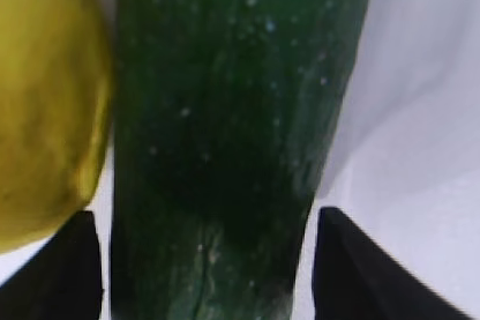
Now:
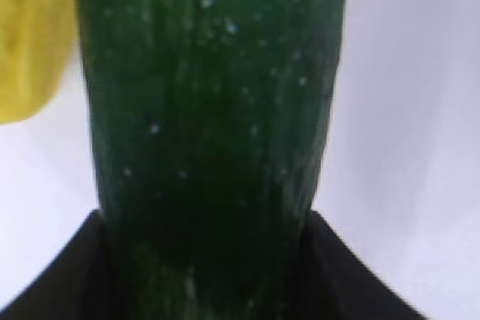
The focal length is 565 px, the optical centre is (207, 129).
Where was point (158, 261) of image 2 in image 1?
moved
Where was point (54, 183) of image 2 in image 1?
hidden
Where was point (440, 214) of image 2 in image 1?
out of view
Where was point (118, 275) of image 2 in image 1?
on the gripper
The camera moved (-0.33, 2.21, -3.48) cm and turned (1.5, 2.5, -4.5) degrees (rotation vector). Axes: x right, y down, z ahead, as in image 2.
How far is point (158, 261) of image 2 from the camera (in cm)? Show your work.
In image 1: it moved, so can't triangulate
Estimated depth: about 9.2 cm
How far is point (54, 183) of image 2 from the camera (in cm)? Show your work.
In image 1: hidden, so can't triangulate
Estimated depth: about 19.6 cm
